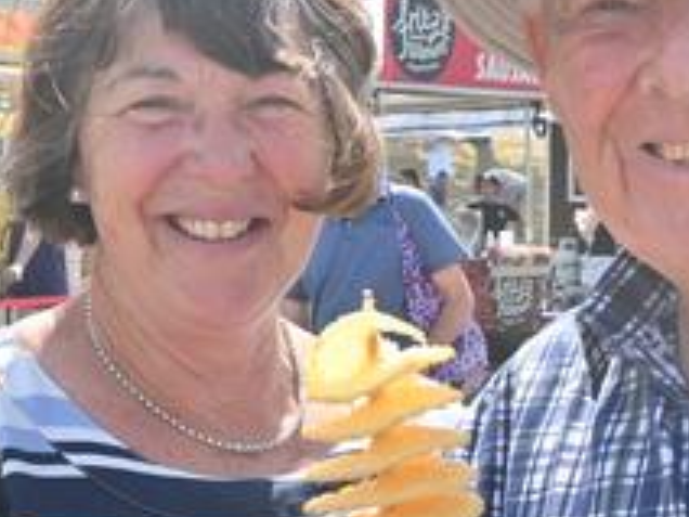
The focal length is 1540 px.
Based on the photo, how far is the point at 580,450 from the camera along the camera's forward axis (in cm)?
164

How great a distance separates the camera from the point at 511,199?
1432 cm

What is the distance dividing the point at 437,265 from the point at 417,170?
9859mm

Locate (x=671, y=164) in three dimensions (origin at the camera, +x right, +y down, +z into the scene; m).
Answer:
(0.32, -0.09, 1.51)

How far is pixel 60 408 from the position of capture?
1.71 metres

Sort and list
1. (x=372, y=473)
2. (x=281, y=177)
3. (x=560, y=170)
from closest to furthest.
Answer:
(x=372, y=473), (x=281, y=177), (x=560, y=170)

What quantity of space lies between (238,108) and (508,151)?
1359 centimetres

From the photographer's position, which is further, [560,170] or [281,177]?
[560,170]

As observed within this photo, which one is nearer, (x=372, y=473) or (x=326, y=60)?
(x=372, y=473)

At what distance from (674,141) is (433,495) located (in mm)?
422

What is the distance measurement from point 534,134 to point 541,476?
13.3m

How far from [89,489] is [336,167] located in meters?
0.48

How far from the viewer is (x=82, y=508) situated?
5.35 ft

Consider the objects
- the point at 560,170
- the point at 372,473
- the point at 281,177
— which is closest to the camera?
the point at 372,473

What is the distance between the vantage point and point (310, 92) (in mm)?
1792

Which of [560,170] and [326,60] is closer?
[326,60]

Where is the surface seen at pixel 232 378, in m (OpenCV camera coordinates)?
(-0.13, 0.14, 1.87)

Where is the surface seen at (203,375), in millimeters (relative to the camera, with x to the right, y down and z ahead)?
(-164, 138, 1847)

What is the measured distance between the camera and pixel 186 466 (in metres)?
1.75

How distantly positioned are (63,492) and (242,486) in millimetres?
212

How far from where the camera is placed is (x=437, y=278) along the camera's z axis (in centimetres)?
548

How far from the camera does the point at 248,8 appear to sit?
1.75 m

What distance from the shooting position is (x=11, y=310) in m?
10.7
